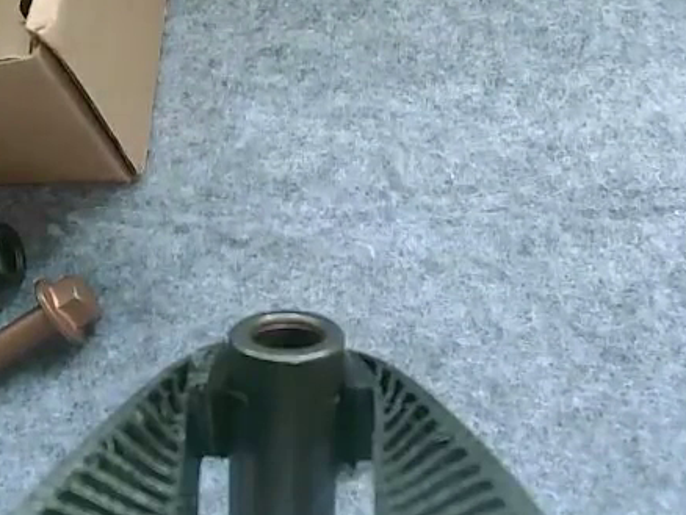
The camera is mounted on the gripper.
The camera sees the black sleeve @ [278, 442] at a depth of 10.8 centimeters.
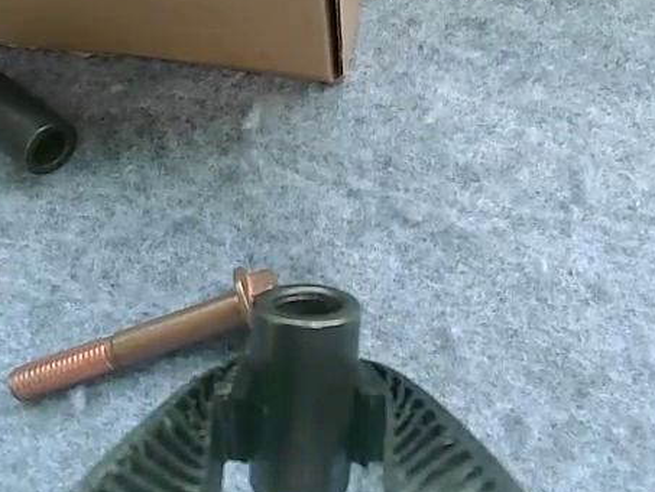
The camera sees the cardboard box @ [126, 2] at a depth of 17.4 centimeters.
